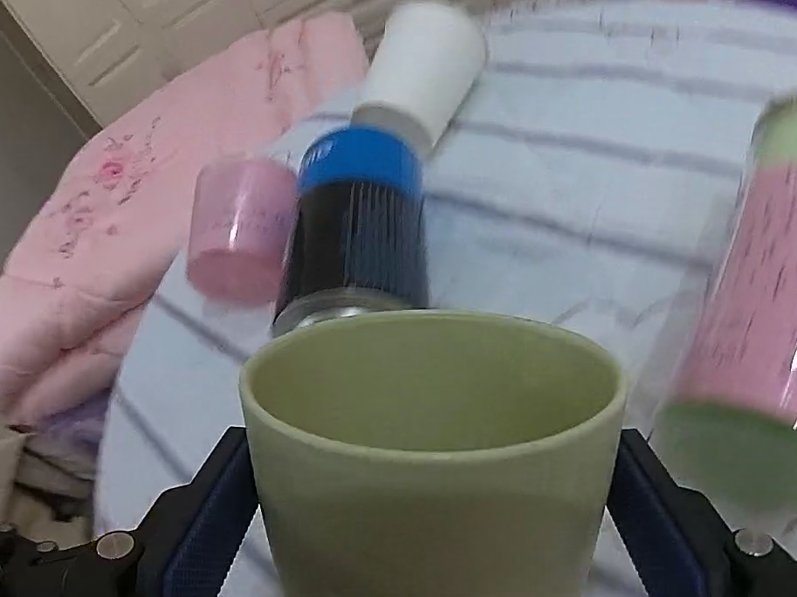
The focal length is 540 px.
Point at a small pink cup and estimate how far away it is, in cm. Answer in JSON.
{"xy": [243, 201], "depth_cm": 27.4}
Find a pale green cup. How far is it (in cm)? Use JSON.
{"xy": [432, 456], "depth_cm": 7.3}
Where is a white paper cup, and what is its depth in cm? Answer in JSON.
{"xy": [432, 51], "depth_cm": 29.7}
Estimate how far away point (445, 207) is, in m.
0.283
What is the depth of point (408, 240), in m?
0.223
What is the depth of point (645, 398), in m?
0.178
